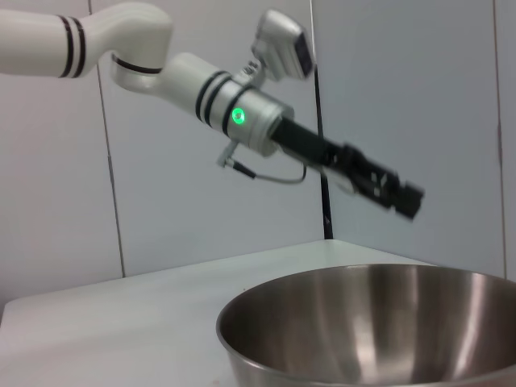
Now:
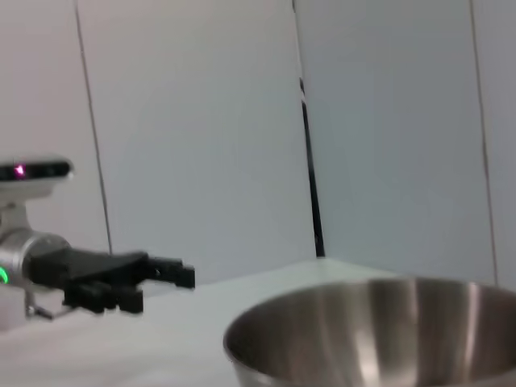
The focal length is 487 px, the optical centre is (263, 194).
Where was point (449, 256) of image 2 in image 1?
[458, 243]
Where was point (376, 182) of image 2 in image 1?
[387, 164]
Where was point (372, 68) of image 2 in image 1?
[389, 46]
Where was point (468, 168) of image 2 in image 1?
[482, 153]
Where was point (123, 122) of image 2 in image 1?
[132, 95]
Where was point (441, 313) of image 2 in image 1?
[442, 302]
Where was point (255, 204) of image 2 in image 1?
[263, 182]
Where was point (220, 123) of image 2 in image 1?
hidden
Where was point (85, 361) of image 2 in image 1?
[86, 332]
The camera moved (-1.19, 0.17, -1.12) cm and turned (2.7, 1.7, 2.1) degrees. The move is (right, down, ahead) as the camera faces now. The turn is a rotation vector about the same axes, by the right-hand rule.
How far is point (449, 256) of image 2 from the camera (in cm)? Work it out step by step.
Match in image 1: (458, 243)
Lens distortion: small
Corrected for the turn = (458, 243) rotated by (-2.7, -1.7, -2.1) degrees = (445, 259)
Disparity in x = 445 - 449 = -4 px, too small to triangulate
Estimated depth ≈ 73.1 cm
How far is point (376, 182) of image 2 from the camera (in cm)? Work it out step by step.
Match in image 1: (387, 164)
Lens distortion: small
Corrected for the turn = (387, 164) rotated by (-2.7, -1.7, -2.1) degrees = (371, 183)
Disparity in x = 371 - 376 = -5 px, too small to triangulate
Estimated depth ≈ 84.5 cm
